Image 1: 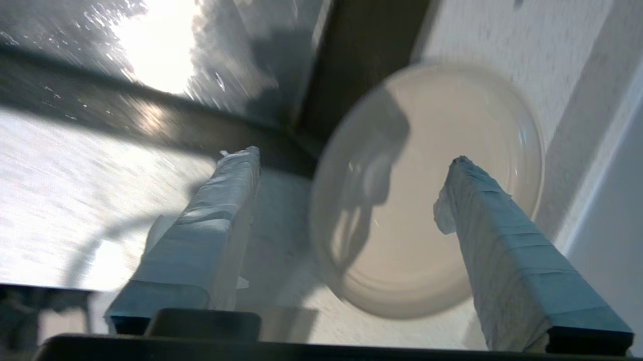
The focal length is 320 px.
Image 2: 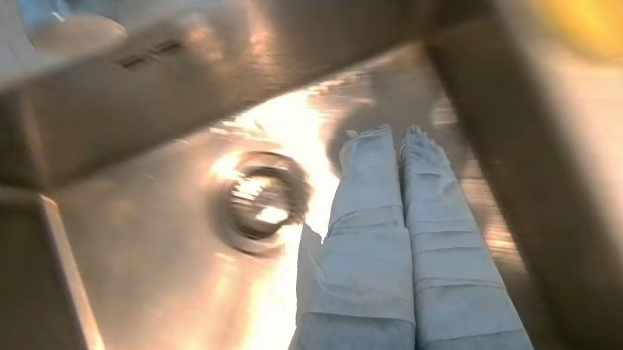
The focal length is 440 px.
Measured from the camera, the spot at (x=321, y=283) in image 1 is 0.26 meters away.
